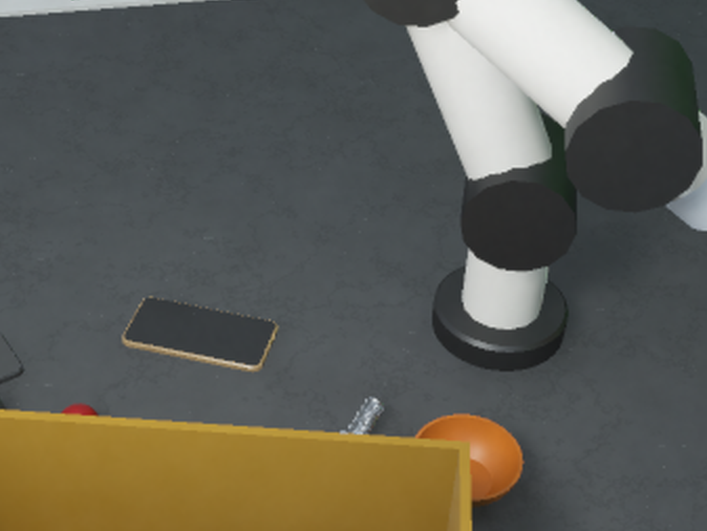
Q: How far away from the viewer does pixel 353,469 sit? No need to be exact. Tell me briefly.
A: Approximately 902 mm.
Q: depth from camera for pixel 242,326
No need to be exact. Answer in a sentence.
A: It's roughly 1206 mm from the lens.
Q: What distance is pixel 43,487 from the camera at? No need to be exact. Tell me briefly.
A: 939 mm.
Q: Let me check the distance from pixel 353,469 to pixel 414,425. No need to be exact. Answer in a sentence.
A: My estimate is 229 mm.
Q: I need to know if pixel 363,269 is closer than 700 mm to the camera.
A: No
